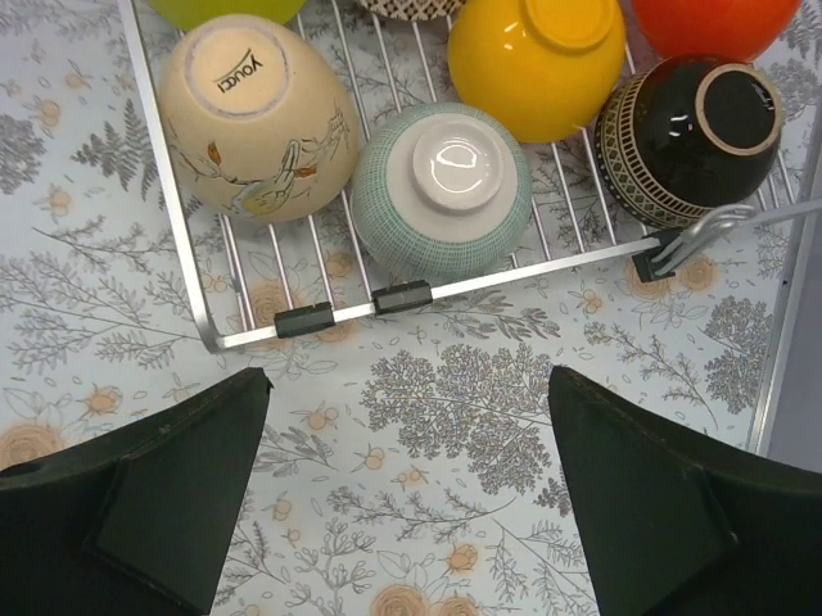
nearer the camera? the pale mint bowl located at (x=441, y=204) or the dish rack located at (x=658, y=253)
pale mint bowl
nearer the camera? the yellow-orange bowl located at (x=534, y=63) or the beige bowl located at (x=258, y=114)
beige bowl
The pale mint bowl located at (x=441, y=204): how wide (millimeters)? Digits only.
99
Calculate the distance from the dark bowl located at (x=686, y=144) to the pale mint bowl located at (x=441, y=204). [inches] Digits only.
5.9
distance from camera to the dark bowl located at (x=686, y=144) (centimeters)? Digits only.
28.5
